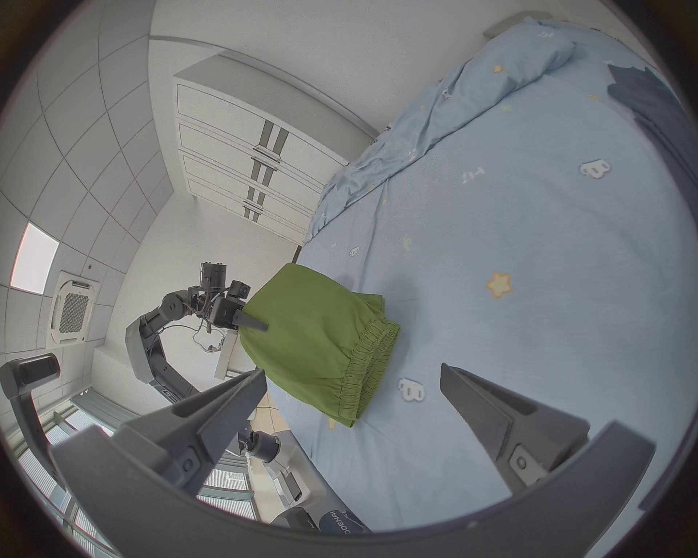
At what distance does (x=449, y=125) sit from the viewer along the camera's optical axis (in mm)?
391

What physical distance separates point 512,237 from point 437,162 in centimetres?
32.0

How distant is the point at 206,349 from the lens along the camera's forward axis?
262.0 centimetres

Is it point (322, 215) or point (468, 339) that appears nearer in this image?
point (468, 339)

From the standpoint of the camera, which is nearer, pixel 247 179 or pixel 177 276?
pixel 247 179

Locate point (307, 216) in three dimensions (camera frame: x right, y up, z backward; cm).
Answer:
(-42.7, 66.8, -192.8)

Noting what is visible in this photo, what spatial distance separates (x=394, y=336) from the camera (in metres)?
0.312

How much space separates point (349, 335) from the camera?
0.905ft

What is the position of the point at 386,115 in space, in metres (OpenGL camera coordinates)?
(0.310, 1.315, -1.200)

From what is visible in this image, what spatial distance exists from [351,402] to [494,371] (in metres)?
0.210

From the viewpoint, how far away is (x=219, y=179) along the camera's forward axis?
1.577 meters

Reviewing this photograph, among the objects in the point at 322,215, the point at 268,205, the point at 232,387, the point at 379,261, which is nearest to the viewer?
the point at 232,387

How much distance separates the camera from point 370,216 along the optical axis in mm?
617

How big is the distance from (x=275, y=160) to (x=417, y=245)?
145.6cm

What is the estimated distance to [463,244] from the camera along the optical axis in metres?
0.281

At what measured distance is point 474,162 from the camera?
1.016ft

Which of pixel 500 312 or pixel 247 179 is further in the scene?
pixel 247 179

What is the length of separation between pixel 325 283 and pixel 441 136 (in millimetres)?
524

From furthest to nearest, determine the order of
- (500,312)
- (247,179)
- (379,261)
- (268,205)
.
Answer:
(268,205) > (247,179) > (379,261) > (500,312)

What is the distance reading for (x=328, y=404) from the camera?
0.855 ft

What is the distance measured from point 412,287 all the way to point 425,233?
0.120 meters

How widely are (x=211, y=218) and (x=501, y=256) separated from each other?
3.990 meters

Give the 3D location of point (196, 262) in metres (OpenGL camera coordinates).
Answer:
(-2.645, 0.300, -2.726)
